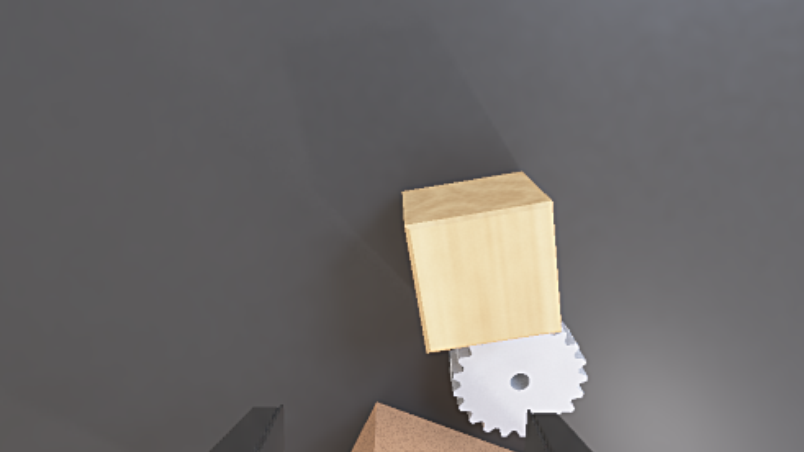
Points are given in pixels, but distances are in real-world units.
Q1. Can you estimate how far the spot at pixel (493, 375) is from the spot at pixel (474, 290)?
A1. 5.8 cm

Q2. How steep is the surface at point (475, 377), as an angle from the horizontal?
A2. 0°

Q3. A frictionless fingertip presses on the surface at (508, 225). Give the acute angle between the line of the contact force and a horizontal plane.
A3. 90°

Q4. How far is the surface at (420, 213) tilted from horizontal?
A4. 90°

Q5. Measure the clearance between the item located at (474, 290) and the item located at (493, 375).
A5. 0.8 cm

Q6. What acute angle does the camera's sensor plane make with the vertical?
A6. 73°

